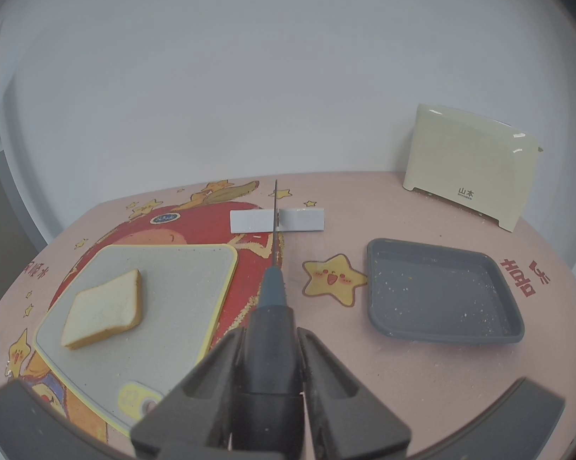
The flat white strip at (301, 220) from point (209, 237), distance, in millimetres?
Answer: 117 mm
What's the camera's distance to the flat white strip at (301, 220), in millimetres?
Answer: 210 mm
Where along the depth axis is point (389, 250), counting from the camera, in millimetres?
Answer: 170 mm
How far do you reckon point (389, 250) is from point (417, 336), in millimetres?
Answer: 89 mm
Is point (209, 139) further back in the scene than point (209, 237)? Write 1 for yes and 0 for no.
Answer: 1
